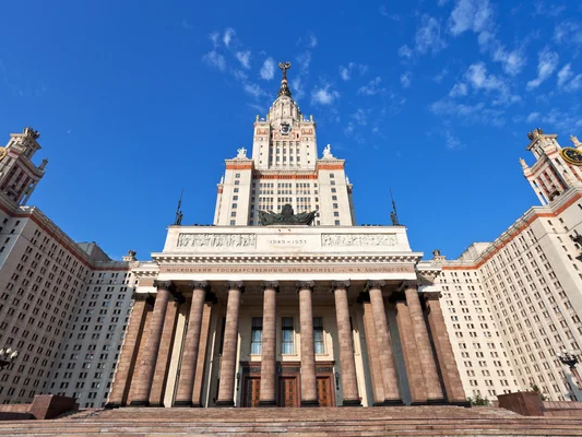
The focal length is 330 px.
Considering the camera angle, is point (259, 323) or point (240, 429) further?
point (259, 323)

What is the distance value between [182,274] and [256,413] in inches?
515

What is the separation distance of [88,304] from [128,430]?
2543 inches

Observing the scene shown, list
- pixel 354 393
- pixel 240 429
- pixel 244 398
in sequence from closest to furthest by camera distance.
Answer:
pixel 240 429
pixel 354 393
pixel 244 398

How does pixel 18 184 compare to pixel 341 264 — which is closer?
pixel 341 264

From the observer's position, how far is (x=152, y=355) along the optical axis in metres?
24.9

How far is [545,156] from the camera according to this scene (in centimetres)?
6841

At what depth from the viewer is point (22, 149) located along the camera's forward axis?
6074 cm

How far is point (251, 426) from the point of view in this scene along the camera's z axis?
15.0 m

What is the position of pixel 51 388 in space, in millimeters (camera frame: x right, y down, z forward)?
(-43436, 30861, 58980)

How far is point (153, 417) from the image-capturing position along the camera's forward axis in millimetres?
17884

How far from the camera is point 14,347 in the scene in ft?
165

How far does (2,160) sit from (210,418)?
6527 cm

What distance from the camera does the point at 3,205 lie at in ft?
175

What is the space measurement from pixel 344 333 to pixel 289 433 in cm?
1280

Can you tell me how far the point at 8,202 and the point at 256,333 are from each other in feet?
167

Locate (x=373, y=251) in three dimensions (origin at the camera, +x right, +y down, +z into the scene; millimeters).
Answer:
(7476, 3033, 30136)

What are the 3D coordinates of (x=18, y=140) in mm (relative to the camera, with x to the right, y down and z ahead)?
(-52853, -15058, 62743)

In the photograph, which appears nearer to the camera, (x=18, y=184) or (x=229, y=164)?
(x=18, y=184)

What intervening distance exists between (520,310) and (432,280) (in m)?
45.4

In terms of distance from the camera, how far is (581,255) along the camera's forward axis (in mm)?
51740

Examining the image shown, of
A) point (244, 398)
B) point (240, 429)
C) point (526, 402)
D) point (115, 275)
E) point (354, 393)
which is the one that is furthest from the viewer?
point (115, 275)

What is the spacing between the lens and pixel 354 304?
32725mm
